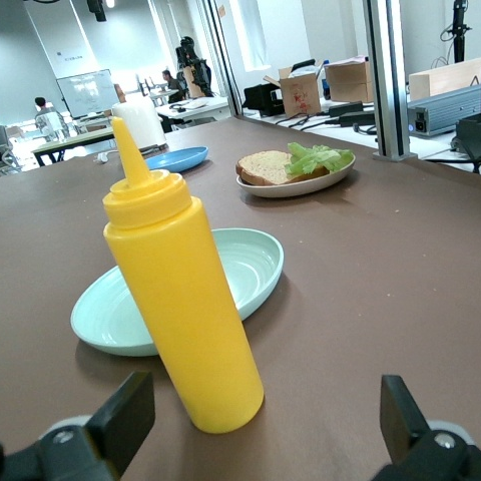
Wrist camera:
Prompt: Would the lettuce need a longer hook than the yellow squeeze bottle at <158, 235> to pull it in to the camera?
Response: Yes

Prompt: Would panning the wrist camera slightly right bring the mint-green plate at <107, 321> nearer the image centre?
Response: No

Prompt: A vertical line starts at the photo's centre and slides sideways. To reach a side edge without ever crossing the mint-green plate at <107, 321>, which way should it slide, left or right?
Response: Right

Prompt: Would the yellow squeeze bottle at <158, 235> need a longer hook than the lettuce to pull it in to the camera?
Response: No

